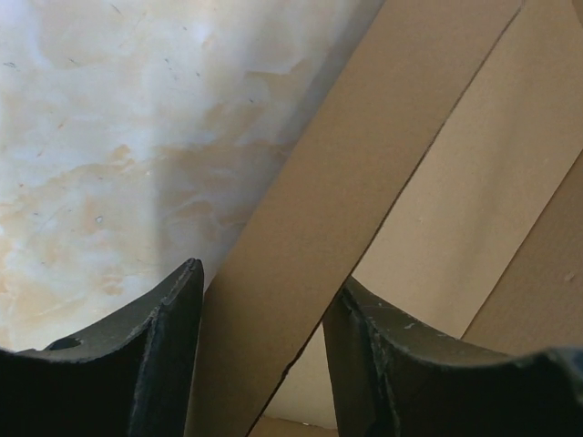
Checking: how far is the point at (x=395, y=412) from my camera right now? About 6.7 centimeters.
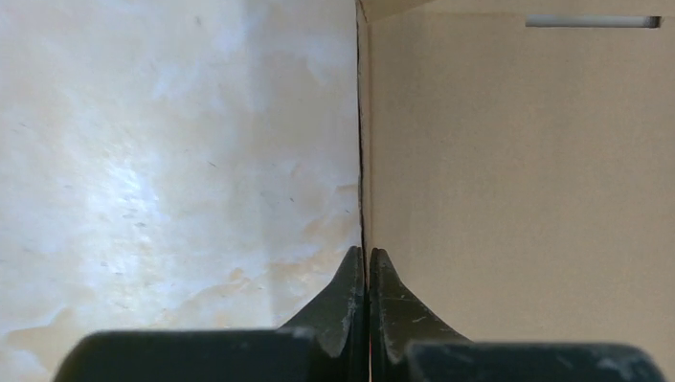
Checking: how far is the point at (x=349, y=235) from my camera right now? About 17.5 centimeters.
